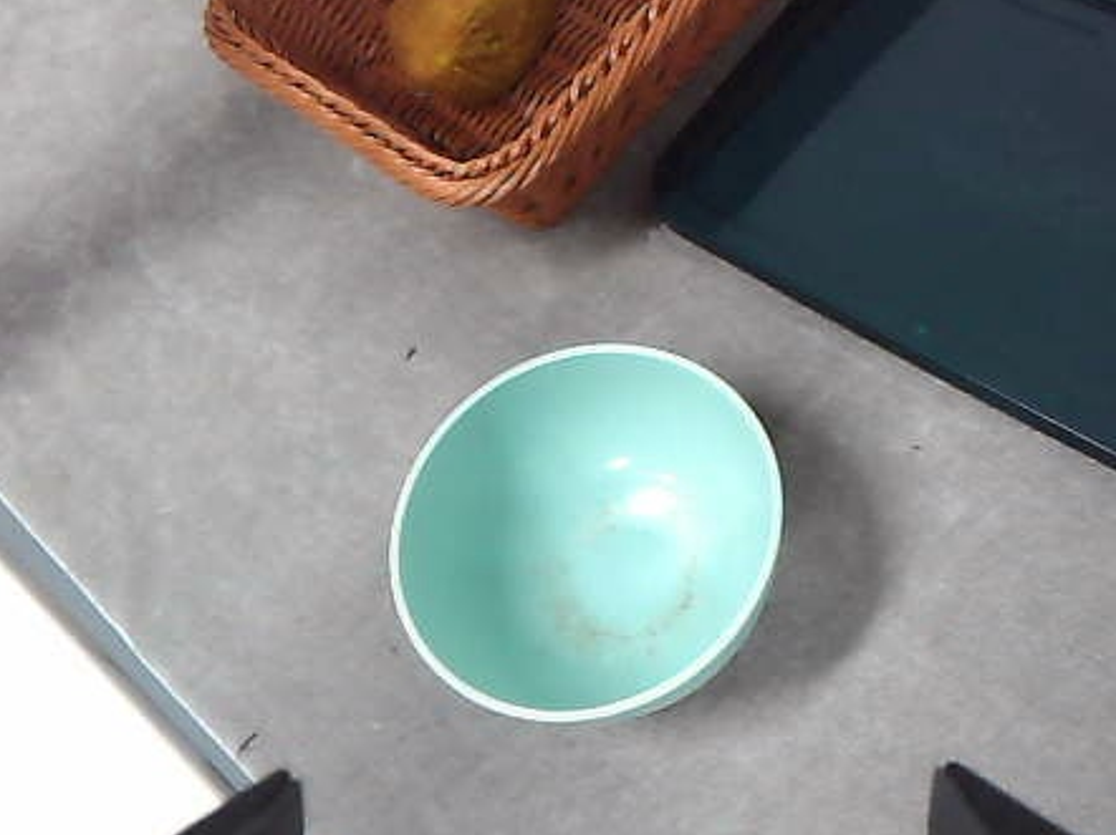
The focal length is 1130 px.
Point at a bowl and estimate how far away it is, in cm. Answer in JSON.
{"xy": [589, 533], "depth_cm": 38.8}
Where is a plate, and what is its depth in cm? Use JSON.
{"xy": [1076, 210], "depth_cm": 38.3}
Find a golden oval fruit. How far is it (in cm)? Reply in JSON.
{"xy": [473, 6], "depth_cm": 44.2}
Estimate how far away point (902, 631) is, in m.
0.350
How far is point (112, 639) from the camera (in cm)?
43.8
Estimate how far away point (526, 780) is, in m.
0.368
